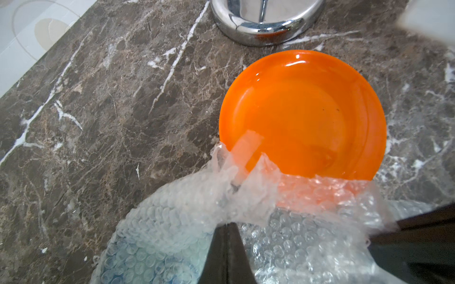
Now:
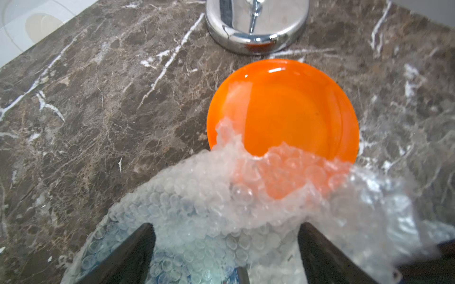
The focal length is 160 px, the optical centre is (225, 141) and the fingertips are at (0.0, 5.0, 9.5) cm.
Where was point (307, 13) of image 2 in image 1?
out of view
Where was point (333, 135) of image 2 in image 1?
[356, 134]
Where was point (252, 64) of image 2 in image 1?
[264, 58]
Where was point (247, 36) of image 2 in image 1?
[256, 25]
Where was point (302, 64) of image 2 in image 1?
[321, 53]
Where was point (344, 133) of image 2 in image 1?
[370, 132]
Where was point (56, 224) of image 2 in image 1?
[87, 227]
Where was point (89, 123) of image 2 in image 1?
[105, 130]
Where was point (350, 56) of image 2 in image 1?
[377, 38]
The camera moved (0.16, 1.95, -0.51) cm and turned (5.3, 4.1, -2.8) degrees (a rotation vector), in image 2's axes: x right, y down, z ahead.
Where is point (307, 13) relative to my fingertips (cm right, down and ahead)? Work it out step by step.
Match in image 1: out of view, so can't triangulate
Depth by eye ≈ 20.8 cm
Right of the camera ≈ 10.7 cm
Down from the camera ≈ -15.8 cm
From the fingertips = (right, down, depth) − fingertips = (10.7, -15.8, 20.8) − (0.0, 5.0, 9.5) = (10.7, -20.8, 11.3) cm
Would closing now pinch that exact spot? no
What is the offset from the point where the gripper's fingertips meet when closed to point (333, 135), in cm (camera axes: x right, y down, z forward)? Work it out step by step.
Match in image 1: (356, 134)
Lens distortion: small
With the camera's turn undone = (356, 134) rotated by (-5.3, -4.1, 2.8) degrees = (338, 155)
Disparity in y = 155 − 135 = 20 px
Pixels from centre = 155 − 141 = 14 px
Depth = (focal length × move down − pixels from centre × move ahead) ÷ disparity = (160 × 1.95 − 14 × (-0.51)) ÷ 20 = (312 − (-7.14)) ÷ 20 = 319.14 ÷ 20 = 16.0 cm
Right of the camera = (x − centre x) × depth ÷ focal length = (333 − 225) × 16.0 ÷ 160 = 10.8 cm
Down from the camera = (y − centre y) × depth ÷ focal length = (135 − 141) × 16.0 ÷ 160 = -0.6 cm
From the fingertips = (right, down, depth) − fingertips = (10.8, -0.6, 16.0) − (0.0, 5.0, 9.5) = (10.8, -5.6, 6.5) cm
Would closing now pinch that exact spot? no
